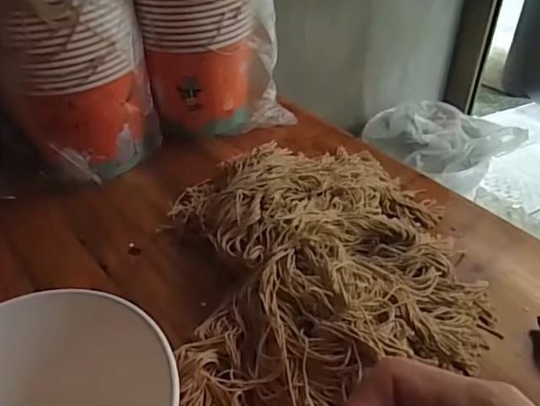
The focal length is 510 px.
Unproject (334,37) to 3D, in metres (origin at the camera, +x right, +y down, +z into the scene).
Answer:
(0.138, -0.356, 1.149)

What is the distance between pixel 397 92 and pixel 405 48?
0.118 metres

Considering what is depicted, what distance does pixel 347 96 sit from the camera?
4.214ft

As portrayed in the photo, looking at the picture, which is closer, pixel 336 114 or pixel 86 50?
pixel 86 50

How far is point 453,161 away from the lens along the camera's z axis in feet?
3.811

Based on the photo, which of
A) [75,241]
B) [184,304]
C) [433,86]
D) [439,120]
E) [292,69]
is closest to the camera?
[184,304]

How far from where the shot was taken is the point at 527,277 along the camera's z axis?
1.657ft

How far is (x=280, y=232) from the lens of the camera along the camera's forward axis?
46.1 cm

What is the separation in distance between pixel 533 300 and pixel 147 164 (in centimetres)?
46.2

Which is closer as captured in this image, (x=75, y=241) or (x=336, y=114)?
(x=75, y=241)

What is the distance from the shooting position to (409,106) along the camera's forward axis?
1.249 m

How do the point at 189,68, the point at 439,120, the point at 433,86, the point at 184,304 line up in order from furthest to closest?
1. the point at 433,86
2. the point at 439,120
3. the point at 189,68
4. the point at 184,304

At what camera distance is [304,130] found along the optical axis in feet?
2.352

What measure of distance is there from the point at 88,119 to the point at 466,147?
872 mm

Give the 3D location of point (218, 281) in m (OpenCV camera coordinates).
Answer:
(-0.051, 0.078, 0.505)

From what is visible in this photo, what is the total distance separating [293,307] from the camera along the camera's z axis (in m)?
0.417

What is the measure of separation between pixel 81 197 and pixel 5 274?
0.421ft

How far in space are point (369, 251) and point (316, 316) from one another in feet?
0.388

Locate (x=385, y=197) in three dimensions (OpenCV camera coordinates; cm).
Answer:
(12.6, -0.6, 57.6)

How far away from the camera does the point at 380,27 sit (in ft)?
4.036

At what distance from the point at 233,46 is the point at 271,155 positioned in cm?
16.2

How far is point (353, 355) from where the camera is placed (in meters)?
0.376
